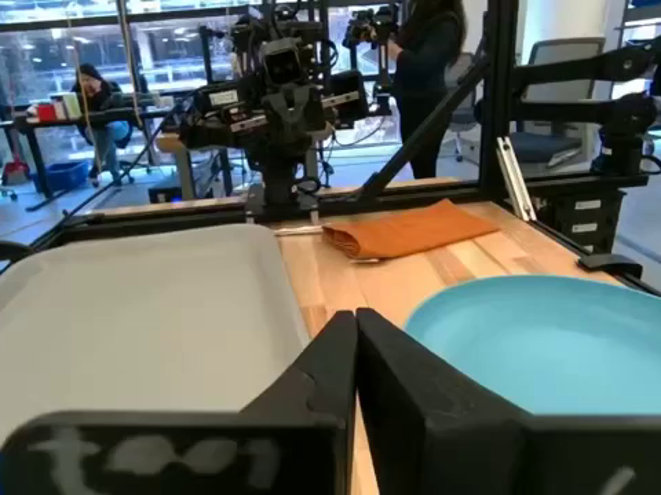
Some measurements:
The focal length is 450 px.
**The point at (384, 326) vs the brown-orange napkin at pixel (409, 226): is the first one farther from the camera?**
No

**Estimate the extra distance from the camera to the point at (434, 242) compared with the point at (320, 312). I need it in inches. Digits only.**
5.6

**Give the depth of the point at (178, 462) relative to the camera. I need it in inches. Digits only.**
1.4

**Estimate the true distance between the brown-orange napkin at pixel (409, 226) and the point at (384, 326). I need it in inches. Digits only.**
22.8

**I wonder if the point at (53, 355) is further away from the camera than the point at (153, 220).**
No

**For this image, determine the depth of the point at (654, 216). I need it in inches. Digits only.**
113.3

